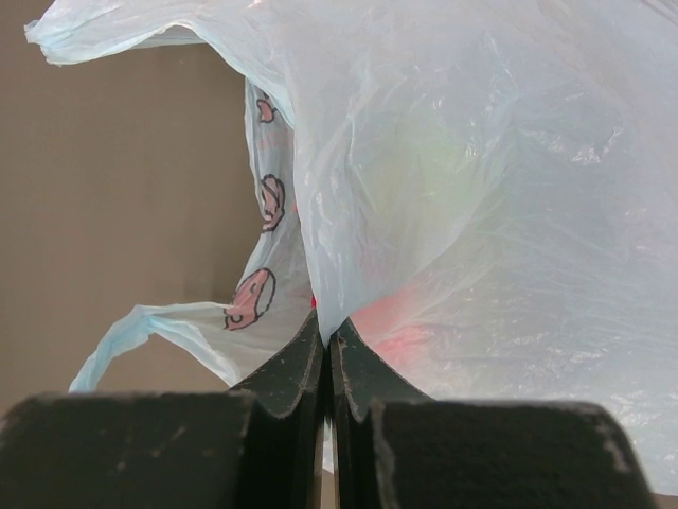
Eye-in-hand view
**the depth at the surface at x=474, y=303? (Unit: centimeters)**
29.1 centimetres

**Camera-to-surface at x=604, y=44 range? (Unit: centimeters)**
28.2 centimetres

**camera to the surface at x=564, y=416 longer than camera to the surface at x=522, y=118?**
No

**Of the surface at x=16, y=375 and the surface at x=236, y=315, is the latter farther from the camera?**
No

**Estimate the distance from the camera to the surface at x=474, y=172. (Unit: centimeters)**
28.4 centimetres

